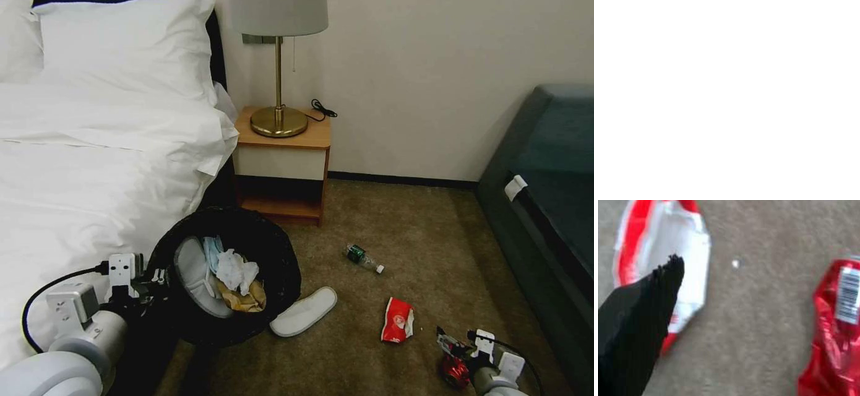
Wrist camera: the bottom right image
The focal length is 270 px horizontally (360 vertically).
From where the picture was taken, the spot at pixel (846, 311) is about 20.1 cm away.
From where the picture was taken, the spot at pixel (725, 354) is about 26.3 cm away.
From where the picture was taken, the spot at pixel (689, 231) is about 28.6 cm away.
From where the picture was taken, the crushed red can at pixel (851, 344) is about 19.7 cm away.
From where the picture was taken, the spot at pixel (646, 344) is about 9.9 cm away.
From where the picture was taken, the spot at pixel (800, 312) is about 25.6 cm away.
